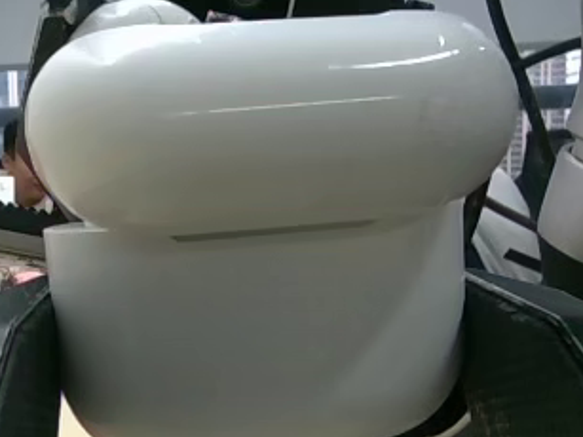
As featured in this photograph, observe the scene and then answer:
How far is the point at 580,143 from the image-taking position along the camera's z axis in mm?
302

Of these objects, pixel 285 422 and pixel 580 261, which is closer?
pixel 285 422

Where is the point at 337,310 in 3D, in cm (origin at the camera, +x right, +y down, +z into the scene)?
(0.5, 1.1, 8.8)

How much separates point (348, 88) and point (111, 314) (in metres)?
0.037

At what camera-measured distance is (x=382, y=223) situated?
0.289 ft

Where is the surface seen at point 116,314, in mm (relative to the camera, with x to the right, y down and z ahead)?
(-20, 11, 85)

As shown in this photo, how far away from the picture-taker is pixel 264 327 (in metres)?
0.087

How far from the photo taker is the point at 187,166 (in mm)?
75

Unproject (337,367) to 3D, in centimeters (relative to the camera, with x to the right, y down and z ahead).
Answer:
(0.5, 1.8, 8.9)

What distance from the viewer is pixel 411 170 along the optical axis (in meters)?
0.080

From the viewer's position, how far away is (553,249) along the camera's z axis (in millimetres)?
309

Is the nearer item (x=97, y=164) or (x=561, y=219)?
(x=97, y=164)

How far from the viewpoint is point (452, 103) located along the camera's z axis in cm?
7.9

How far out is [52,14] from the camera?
0.466 ft

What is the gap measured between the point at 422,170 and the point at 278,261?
19 mm

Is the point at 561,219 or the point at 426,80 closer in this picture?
the point at 426,80

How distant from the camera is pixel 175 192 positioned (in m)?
0.077

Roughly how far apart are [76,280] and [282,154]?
2.9 cm

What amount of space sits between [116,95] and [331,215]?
0.026 m
